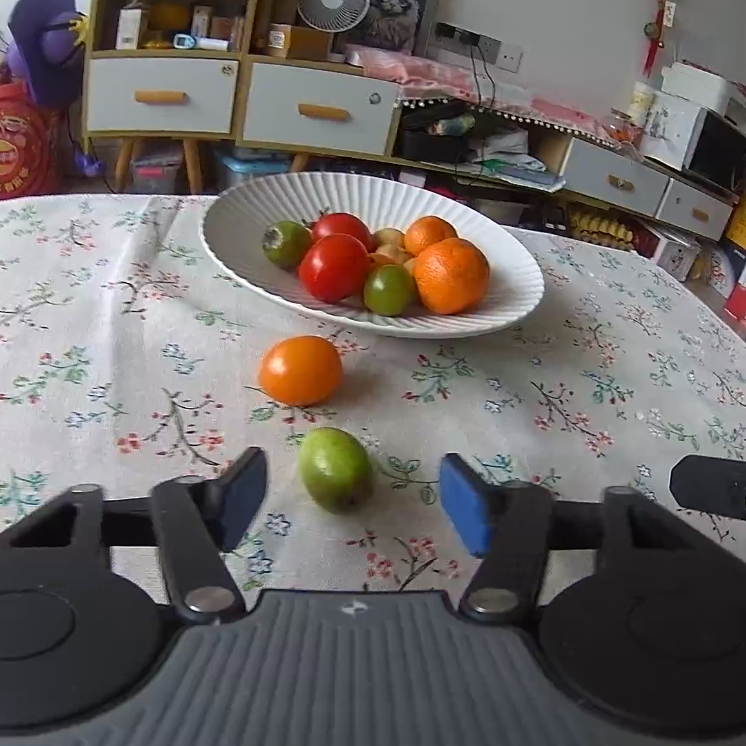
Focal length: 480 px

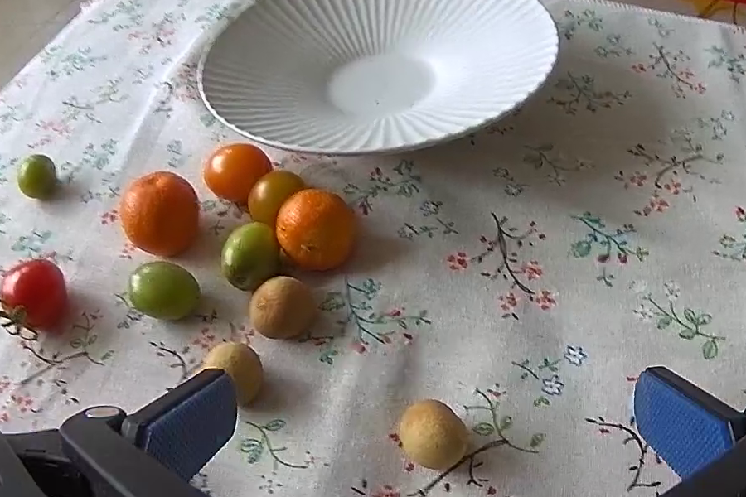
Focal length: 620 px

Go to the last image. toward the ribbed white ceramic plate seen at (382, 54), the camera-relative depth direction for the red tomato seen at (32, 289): farther
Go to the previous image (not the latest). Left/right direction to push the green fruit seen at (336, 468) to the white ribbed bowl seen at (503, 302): right.
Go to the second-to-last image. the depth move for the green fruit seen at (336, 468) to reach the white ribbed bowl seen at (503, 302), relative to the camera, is farther
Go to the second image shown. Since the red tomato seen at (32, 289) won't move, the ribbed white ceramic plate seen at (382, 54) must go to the left in the image to meet it.
